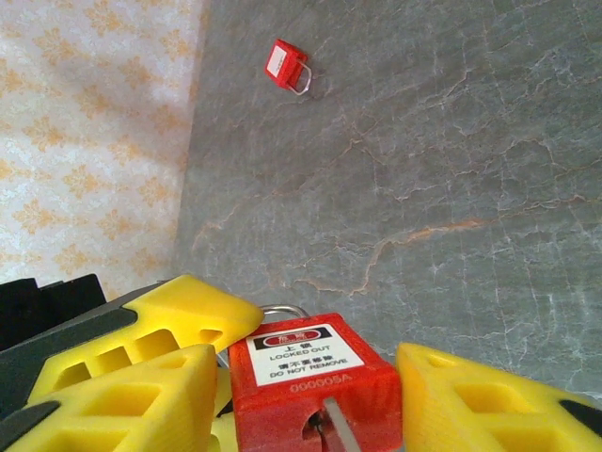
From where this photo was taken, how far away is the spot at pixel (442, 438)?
6.4 centimetres

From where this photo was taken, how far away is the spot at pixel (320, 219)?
33.8 centimetres

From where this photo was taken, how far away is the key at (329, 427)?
8.1 centimetres

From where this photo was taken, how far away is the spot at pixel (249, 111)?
47.9 centimetres

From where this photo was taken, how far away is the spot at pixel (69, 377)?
10.1 centimetres

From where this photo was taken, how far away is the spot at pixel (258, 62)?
47.2 centimetres

